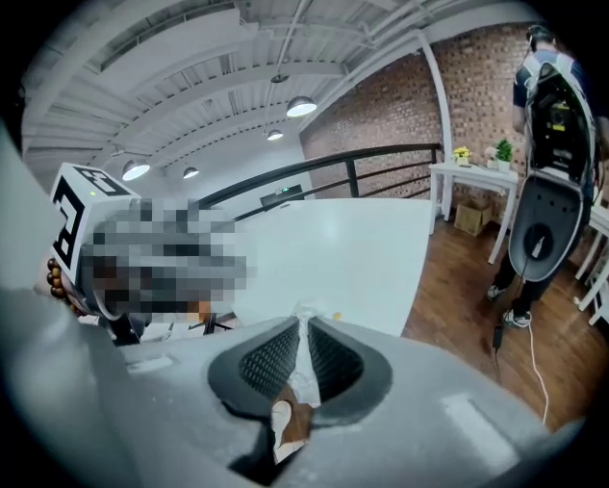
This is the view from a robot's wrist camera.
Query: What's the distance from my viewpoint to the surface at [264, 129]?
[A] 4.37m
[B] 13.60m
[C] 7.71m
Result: [A]
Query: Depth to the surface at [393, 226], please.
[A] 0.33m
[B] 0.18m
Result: [A]
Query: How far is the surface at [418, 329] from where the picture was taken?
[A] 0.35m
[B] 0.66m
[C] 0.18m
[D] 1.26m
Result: [B]
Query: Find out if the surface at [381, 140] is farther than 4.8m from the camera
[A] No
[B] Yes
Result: [A]
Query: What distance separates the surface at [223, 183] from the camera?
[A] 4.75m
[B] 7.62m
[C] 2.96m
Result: [A]
